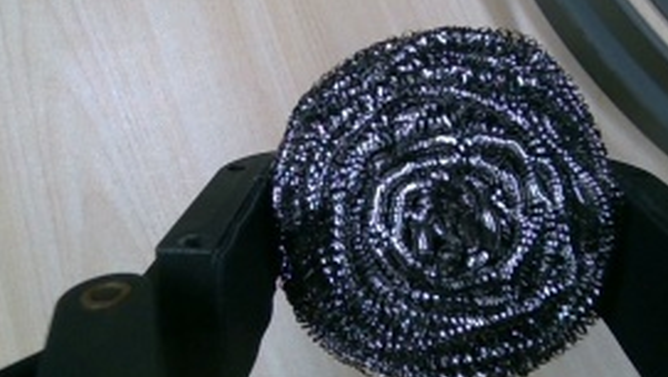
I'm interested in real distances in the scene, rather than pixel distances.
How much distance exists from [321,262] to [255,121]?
0.117 metres

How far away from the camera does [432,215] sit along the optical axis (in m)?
0.071

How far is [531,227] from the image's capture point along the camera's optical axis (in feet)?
0.236

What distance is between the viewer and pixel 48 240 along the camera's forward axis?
0.188m

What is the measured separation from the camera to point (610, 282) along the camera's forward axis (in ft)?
0.267

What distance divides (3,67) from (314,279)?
0.564ft

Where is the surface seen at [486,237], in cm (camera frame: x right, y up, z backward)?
(2.1, -0.7, -7.1)

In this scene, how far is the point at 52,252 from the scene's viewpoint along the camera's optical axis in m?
0.188

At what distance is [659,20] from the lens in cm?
17.4

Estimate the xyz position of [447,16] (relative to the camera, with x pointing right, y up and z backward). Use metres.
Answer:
(0.040, 0.060, -0.181)

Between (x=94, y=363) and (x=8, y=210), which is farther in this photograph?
(x=8, y=210)

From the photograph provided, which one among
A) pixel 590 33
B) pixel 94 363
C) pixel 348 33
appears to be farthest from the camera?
pixel 348 33

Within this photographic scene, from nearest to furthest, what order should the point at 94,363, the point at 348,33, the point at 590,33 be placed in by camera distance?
1. the point at 94,363
2. the point at 590,33
3. the point at 348,33

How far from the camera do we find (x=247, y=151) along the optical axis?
0.184m

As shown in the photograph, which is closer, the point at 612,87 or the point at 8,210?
the point at 612,87

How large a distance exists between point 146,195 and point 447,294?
138 millimetres

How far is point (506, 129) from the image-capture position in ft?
0.225

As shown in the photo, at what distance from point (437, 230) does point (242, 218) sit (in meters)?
0.026

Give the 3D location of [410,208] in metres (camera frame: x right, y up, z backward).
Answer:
(0.010, -0.003, -0.071)

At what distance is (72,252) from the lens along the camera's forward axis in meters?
0.187

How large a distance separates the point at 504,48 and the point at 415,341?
43 mm

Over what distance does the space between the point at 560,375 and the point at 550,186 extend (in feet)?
0.402

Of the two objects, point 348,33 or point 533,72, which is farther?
point 348,33
